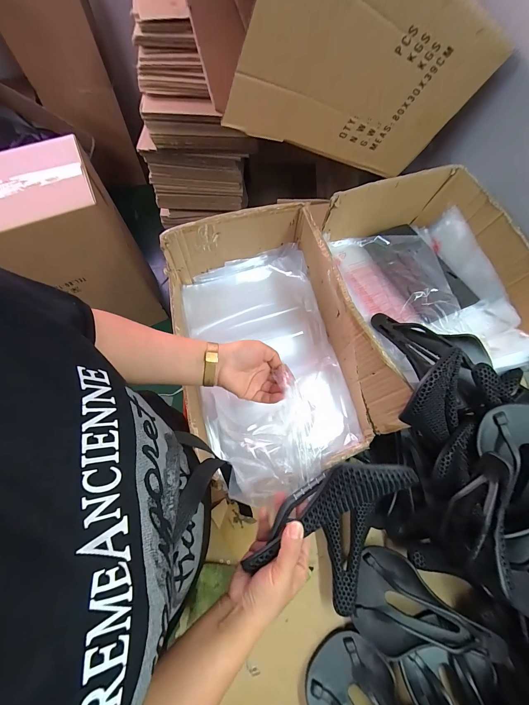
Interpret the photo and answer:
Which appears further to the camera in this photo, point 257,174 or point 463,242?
point 257,174

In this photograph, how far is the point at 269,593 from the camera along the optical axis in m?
0.305

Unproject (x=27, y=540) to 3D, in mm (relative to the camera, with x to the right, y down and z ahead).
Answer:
(-128, 102, 152)

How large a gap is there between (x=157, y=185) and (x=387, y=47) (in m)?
0.662

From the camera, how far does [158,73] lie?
661mm

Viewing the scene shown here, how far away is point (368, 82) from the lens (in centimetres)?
52.2

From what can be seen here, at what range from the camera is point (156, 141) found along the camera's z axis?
71.6cm

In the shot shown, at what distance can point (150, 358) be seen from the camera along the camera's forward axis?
1.165ft

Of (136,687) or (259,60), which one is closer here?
(136,687)

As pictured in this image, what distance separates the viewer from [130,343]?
13.60 inches

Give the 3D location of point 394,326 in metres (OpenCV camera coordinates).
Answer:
(0.253, -0.051, 0.547)

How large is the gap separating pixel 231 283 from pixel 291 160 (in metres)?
0.580

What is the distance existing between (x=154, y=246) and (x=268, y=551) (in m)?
1.397

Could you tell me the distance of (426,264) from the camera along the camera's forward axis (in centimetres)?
62.1

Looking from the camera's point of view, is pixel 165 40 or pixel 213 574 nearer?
pixel 213 574

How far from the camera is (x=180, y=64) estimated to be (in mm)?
655

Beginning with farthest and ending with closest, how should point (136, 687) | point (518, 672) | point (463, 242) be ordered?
point (463, 242) > point (518, 672) > point (136, 687)

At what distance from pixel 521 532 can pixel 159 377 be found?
1.822 ft

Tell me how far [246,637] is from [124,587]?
20.3 centimetres

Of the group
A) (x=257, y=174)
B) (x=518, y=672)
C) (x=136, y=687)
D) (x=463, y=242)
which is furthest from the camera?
(x=257, y=174)

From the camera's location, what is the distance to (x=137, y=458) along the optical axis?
0.214m

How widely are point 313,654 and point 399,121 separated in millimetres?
1027

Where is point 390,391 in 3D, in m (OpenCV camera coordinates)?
(0.196, 0.062, 0.437)
